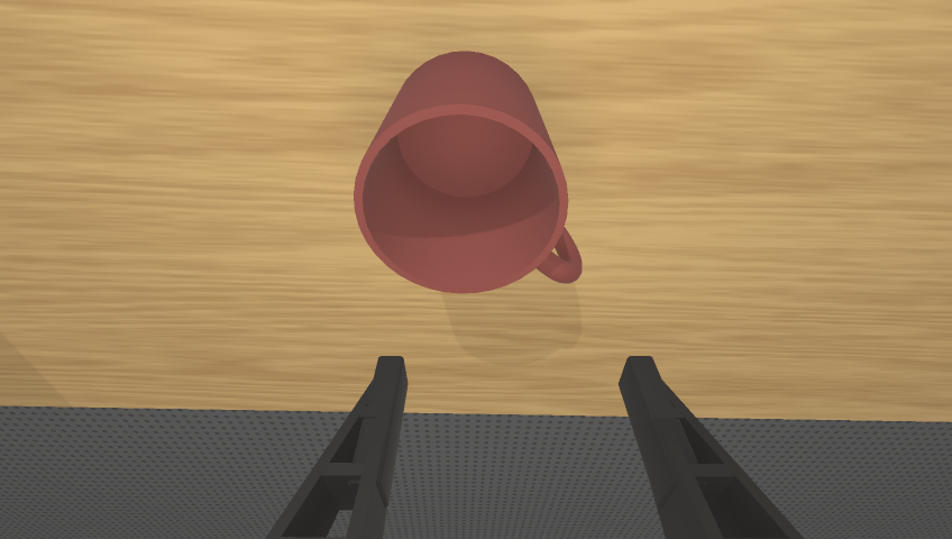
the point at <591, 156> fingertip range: 14.0 cm
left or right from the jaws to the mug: Left
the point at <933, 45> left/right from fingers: Right 19.3 cm
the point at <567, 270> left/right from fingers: Right 2.8 cm
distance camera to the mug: 21.6 cm
